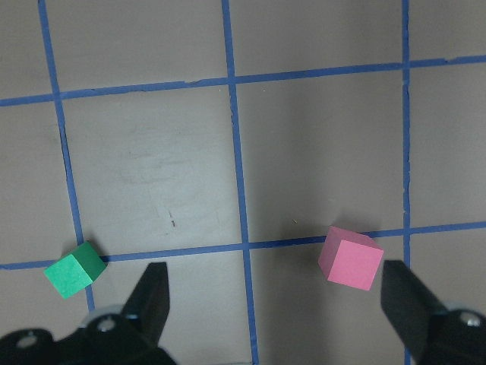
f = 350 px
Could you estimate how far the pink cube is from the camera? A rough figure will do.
roughly 47 centimeters
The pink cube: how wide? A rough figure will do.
roughly 8 centimeters
